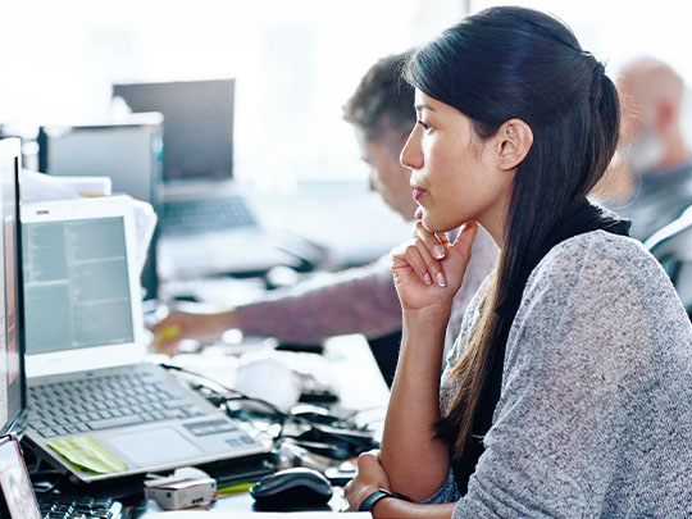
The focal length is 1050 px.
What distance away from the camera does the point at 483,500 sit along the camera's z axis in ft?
3.69

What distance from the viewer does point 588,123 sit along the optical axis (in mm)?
1296

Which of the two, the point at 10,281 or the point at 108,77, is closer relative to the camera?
the point at 10,281

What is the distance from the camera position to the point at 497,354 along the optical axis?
1.31 meters

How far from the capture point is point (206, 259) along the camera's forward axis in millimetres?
3069

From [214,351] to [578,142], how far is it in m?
1.18

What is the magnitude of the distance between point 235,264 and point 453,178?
180 cm

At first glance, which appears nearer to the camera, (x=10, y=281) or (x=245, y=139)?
(x=10, y=281)

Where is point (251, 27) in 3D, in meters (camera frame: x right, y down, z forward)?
(-0.35, -0.86, 3.94)

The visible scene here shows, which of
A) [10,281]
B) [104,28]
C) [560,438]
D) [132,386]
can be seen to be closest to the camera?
[560,438]

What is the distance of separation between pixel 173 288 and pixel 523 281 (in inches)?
67.1

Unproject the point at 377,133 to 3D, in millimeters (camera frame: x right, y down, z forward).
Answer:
(62, -249, 2093)

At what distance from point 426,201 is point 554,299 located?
30 centimetres

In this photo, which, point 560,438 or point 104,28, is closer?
point 560,438

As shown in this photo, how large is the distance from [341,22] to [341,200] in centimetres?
70

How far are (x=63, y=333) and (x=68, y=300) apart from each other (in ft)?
0.17

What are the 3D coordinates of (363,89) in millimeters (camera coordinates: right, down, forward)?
(34, -338, 2094)

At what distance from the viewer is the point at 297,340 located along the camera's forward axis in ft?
7.60

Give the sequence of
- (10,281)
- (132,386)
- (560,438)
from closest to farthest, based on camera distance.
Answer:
(560,438) < (10,281) < (132,386)

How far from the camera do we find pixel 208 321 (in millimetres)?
2239

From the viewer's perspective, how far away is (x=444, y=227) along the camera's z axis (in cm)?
139

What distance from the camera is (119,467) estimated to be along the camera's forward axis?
1.42 m

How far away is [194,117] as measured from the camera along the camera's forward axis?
3.15 m
